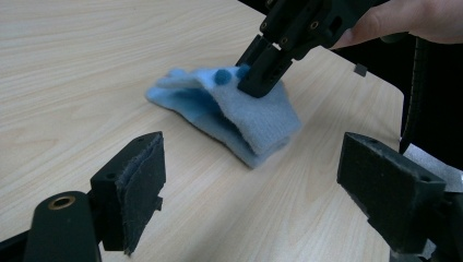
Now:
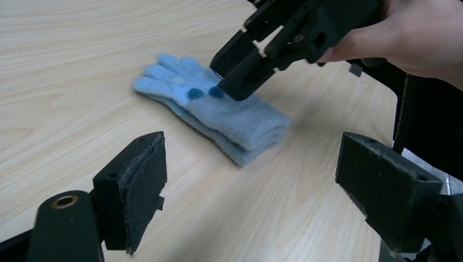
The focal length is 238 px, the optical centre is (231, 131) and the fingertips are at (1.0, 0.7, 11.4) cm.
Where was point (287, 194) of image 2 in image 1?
[297, 194]
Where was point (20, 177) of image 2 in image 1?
[49, 183]
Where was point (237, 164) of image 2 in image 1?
[248, 166]
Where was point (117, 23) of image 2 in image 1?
[128, 36]
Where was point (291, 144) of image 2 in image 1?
[298, 145]
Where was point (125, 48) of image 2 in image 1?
[136, 60]
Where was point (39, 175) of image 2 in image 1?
[65, 181]
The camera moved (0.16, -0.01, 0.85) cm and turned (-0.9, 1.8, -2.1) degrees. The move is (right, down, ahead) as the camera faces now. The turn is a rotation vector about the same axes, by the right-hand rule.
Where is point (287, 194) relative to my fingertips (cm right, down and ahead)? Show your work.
Match in image 1: (297, 194)
Lens distortion: small
Without the rotation = (297, 194) rotated by (0.9, -1.8, 2.1) degrees = (287, 192)
Shift in y = 192 − 194 = -2 px, too small to triangulate
Depth ≈ 18.4 cm
Right of the camera = (x − centre x) × depth ÷ focal length = (287 − 231) × 18.4 ÷ 238 = 4.3 cm
Down from the camera = (y − centre y) × depth ÷ focal length = (194 − 131) × 18.4 ÷ 238 = 4.9 cm
From the fingertips = (right, down, depth) − fingertips = (4.3, 4.9, 18.4) − (1.0, 0.7, 11.4) = (3.3, 4.2, 7.0) cm
Between the fingers? no
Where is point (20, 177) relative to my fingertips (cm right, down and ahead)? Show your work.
Match in image 1: (49, 183)
Lens distortion: small
Without the rotation = (49, 183) rotated by (0.9, -1.8, 2.1) degrees = (36, 173)
Shift in x = 36 − 20 = 16 px
Pixels from centre = 36 − 231 = -195 px
Depth = (focal length × move right − pixels from centre × move ahead) ÷ shift = (238 × 0.16 − (-195) × 0.85) ÷ 16 = (38.08 − (-165.75)) ÷ 16 = 203.83 ÷ 16 = 12.7 cm
Right of the camera ≈ -11.4 cm
Down from the camera ≈ 2.5 cm
From the fingertips = (right, down, depth) − fingertips = (-11.4, 2.5, 12.7) − (1.0, 0.7, 11.4) = (-12.4, 1.8, 1.3) cm
Between the fingers? no
